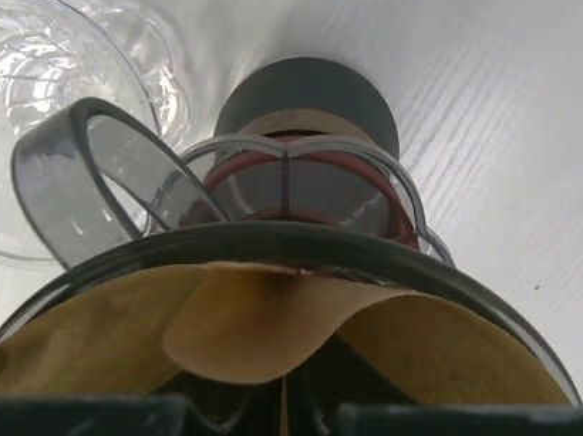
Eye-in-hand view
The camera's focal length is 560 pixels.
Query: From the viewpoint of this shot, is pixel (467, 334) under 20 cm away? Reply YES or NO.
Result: YES
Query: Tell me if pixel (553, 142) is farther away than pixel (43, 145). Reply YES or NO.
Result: YES
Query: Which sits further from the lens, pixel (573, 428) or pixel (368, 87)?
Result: pixel (368, 87)
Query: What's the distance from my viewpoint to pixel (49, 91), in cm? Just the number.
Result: 27.5
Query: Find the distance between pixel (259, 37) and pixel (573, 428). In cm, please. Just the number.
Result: 25.1
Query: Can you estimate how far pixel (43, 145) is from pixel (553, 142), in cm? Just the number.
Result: 25.4
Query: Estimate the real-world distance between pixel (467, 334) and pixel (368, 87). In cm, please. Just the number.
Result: 19.8
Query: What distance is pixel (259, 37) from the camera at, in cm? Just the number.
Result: 26.1
